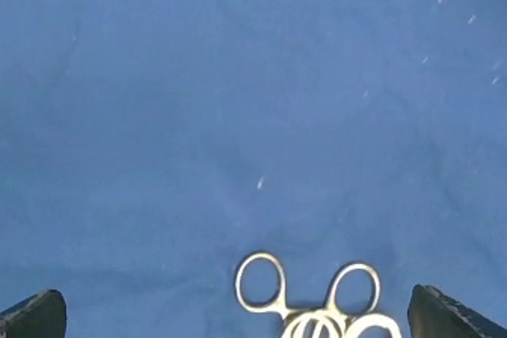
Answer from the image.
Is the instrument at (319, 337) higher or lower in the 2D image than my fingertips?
Lower
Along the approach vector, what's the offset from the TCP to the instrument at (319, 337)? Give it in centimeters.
Roughly 5.9 centimeters
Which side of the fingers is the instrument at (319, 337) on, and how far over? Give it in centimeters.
3.2 centimeters right
